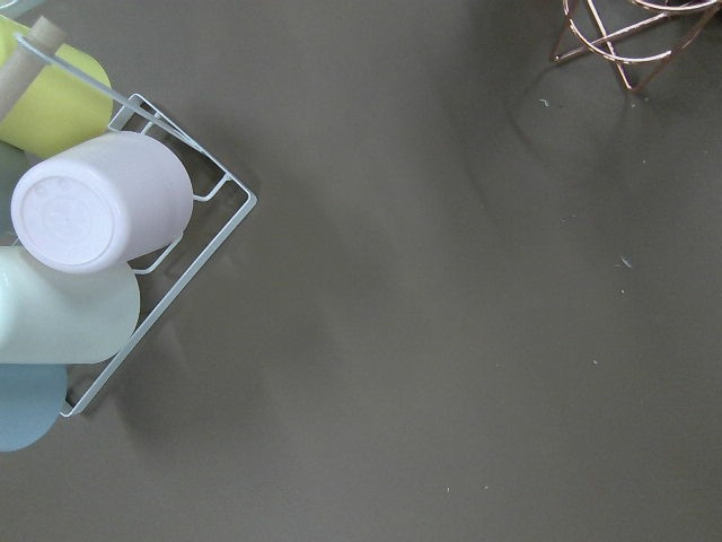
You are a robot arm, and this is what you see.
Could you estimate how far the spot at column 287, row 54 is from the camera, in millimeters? 411 mm.
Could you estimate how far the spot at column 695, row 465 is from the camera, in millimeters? 355 mm.
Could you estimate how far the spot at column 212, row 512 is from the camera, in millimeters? 403 mm.
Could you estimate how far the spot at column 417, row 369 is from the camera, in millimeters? 385 mm.
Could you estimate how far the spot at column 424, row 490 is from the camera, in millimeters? 380 mm.
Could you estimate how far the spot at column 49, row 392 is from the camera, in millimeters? 323 mm.
